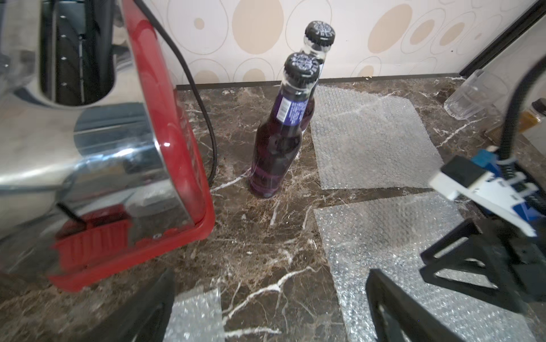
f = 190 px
For this image, determine the depth of point (299, 323). Roughly is fine.
Answer:
Approximately 251 mm.
Give an estimate of the distance between point (473, 320) and point (358, 110). Roughly is fine.
Answer:
Approximately 399 mm.
Which one is farther, camera-wise: point (347, 232) or point (64, 173)?
Answer:
Point (347, 232).
How far away does point (473, 320) sit from the point where this was shot? Roughly is fine.
Answer:
Approximately 291 mm.
Which lies at a shorter distance from the camera: point (358, 110) or point (144, 44)?
Answer:
Point (144, 44).
